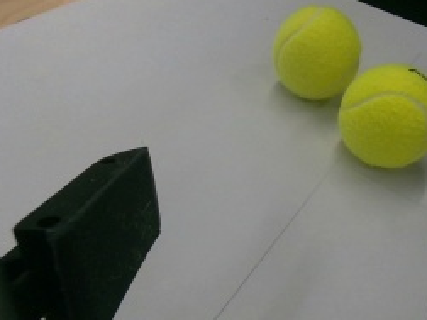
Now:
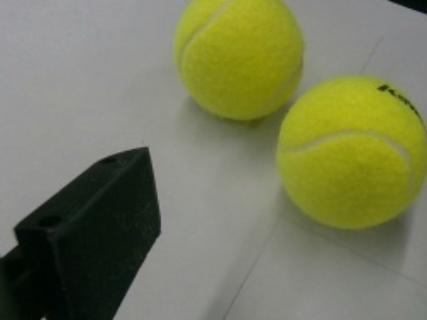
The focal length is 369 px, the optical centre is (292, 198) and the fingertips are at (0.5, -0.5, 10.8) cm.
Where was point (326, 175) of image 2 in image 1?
[371, 120]
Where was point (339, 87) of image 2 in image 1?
[384, 68]
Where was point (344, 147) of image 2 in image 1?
[384, 102]
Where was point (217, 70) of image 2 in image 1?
[304, 59]
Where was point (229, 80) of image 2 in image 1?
[311, 66]
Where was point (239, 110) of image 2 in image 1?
[314, 89]
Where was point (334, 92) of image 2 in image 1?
[380, 70]
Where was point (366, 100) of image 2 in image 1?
[400, 75]
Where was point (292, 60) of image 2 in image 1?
[353, 56]
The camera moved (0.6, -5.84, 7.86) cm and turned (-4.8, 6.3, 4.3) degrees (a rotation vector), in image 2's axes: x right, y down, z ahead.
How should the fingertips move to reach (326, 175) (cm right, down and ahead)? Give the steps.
In image 1: (371, 120)
Lens distortion: small
Without the rotation = (371, 120) rotated by (4.8, -6.3, -4.3) degrees = (323, 84)
Disparity in y = 84 - 175 = -91 px
Pixels from centre = 84 - 198 = -114 px
Depth = (focal length * move down - pixels from centre * move ahead) / disparity = (369 * (-5.84) - (-114) * 7.86) / (-91) = (-2154.96 - (-896.04)) / (-91) = -1258.92 / (-91) = 13.8 cm
Right of the camera = (x - centre x) * depth / focal length = (326 - 292) * 13.8 / 369 = 1.3 cm
Down from the camera = (y - centre y) * depth / focal length = (175 - 198) * 13.8 / 369 = -0.9 cm
Offset = (right, down, depth) - fingertips = (1.3, -0.9, 13.8) - (0.5, -0.5, 10.8) = (0.8, -0.4, 3.0) cm
Would the fingertips close on that exact spot? no
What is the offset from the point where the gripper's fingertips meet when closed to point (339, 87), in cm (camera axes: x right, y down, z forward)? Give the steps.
In image 1: (384, 68)
Lens distortion: small
Without the rotation = (384, 68) rotated by (4.8, -6.3, -4.3) degrees = (333, 30)
Disparity in y = 30 - 87 = -57 px
Pixels from centre = 30 - 198 = -168 px
Depth = (focal length * move down - pixels from centre * move ahead) / disparity = (369 * (-5.84) - (-168) * 7.86) / (-57) = (-2154.96 - (-1320.48)) / (-57) = -834.48 / (-57) = 14.6 cm
Right of the camera = (x - centre x) * depth / focal length = (339 - 292) * 14.6 / 369 = 1.9 cm
Down from the camera = (y - centre y) * depth / focal length = (87 - 198) * 14.6 / 369 = -4.4 cm
Offset = (right, down, depth) - fingertips = (1.9, -4.4, 14.6) - (0.5, -0.5, 10.8) = (1.4, -3.9, 3.8) cm
Would the fingertips close on that exact spot? no
